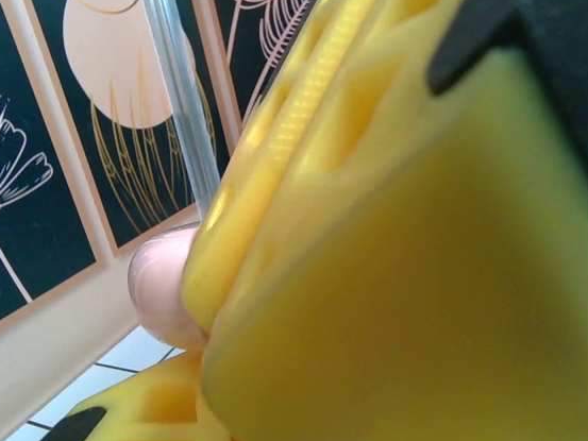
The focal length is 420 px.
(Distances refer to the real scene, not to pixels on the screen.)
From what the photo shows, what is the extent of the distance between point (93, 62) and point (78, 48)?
0.028 metres

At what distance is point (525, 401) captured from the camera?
31 mm

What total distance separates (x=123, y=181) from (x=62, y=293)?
0.642ft

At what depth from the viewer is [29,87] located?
52.7 centimetres

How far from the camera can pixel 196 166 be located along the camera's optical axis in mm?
807

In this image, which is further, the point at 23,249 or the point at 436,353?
the point at 23,249

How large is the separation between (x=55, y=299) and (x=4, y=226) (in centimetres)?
11.7

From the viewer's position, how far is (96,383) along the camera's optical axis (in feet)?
1.740

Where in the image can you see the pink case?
(160, 290)

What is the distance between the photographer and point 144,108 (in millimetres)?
705

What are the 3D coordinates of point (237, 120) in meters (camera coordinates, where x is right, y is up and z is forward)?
(-0.103, 0.183, 0.765)

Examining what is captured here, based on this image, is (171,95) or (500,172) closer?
(500,172)

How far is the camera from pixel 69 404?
500 mm

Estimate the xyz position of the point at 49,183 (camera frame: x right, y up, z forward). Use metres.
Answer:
(-0.326, 0.050, 0.550)

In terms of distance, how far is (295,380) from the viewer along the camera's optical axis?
3.6 cm

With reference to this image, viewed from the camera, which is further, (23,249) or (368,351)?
(23,249)

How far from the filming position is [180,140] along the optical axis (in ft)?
2.584
